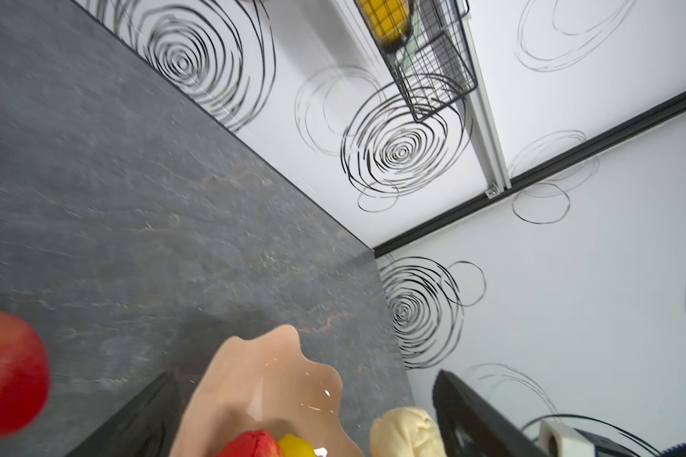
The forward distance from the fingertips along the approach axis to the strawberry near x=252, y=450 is 6.5cm.
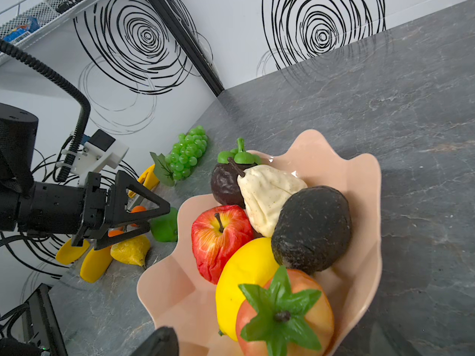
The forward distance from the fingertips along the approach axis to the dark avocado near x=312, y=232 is 7.9cm.
